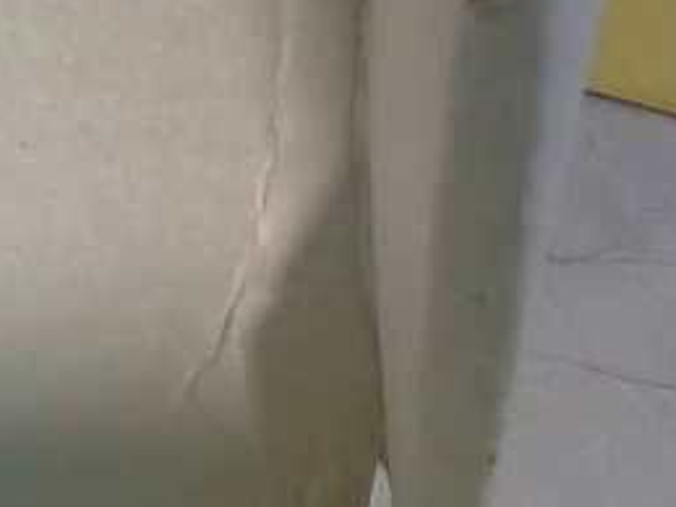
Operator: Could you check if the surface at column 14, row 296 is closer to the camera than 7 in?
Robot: Yes
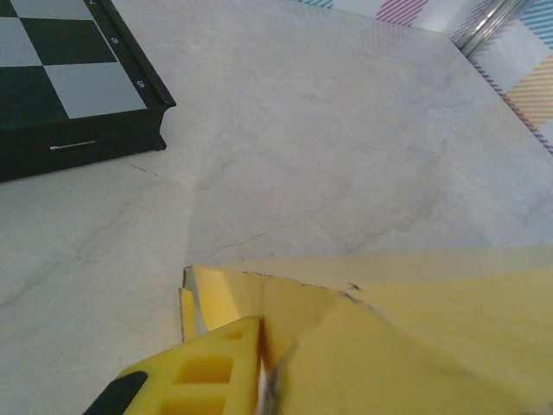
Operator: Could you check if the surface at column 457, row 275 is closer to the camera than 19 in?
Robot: Yes
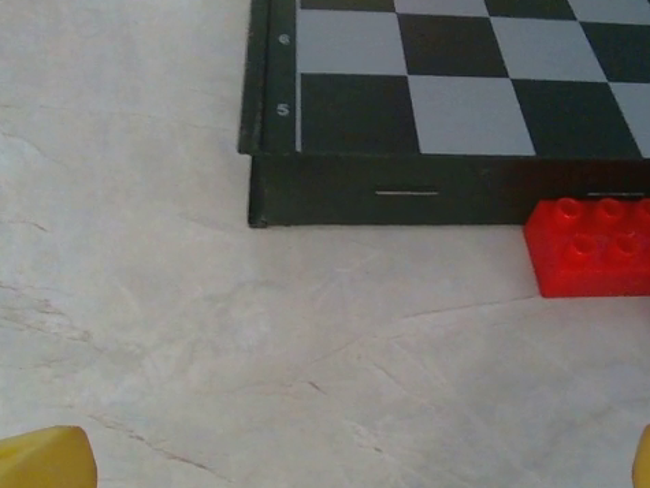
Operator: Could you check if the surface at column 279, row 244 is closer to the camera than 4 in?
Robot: No
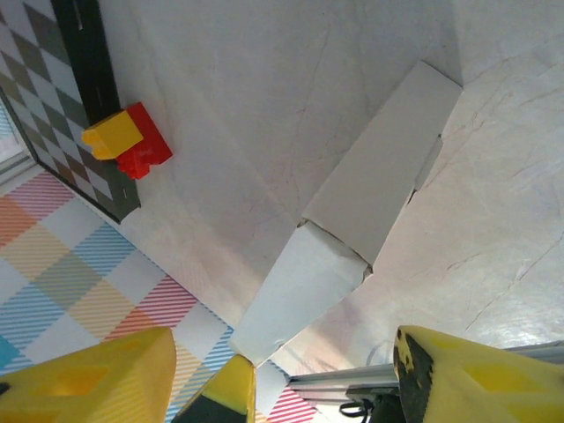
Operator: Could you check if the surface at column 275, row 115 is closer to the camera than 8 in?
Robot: No
